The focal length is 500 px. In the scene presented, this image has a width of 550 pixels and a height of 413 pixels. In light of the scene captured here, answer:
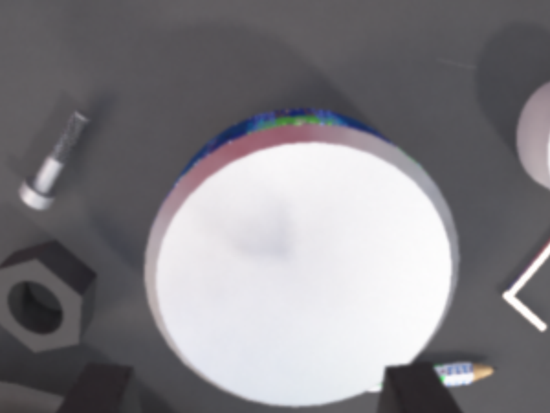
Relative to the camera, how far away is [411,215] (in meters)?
0.122

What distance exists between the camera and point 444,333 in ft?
0.574

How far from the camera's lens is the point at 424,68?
145mm

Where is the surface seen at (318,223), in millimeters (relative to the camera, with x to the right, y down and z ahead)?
(10, 4, 122)

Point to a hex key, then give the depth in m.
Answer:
(534, 265), 0.164 m

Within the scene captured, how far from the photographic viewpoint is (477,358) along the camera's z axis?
0.180 m

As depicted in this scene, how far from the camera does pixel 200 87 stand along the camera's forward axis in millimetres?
145

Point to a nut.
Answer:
[32, 312]

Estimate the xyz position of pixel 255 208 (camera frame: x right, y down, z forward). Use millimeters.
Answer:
(-5, 0, 120)

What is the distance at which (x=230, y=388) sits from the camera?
13.8 centimetres

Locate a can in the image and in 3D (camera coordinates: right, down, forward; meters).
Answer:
(301, 259), at (0.007, 0.013, 0.125)

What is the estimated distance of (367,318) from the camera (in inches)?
5.16

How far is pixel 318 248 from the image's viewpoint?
12.4 centimetres

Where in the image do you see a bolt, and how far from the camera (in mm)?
(41, 184), 144 mm
